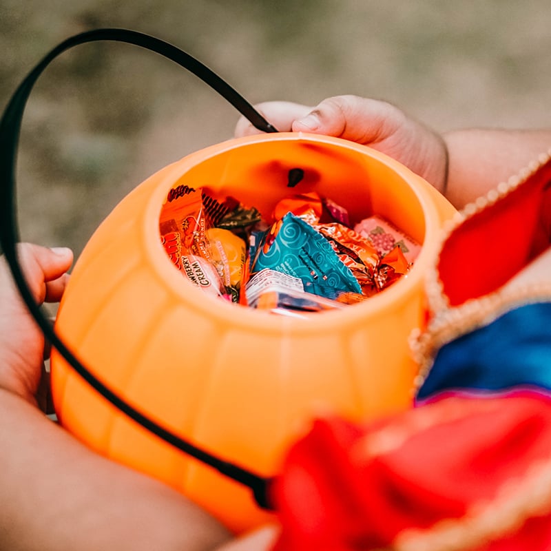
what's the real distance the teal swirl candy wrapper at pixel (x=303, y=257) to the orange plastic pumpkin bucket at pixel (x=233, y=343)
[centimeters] roughly 10.1 cm
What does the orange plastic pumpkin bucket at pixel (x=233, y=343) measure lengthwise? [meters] That's around 0.184 m.
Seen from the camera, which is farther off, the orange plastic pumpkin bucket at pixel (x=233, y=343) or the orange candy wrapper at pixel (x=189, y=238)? The orange candy wrapper.
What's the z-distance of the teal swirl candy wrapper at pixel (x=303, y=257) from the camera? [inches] Roughly 18.5 in.
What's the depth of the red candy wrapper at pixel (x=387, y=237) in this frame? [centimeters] That's 48.8 cm.
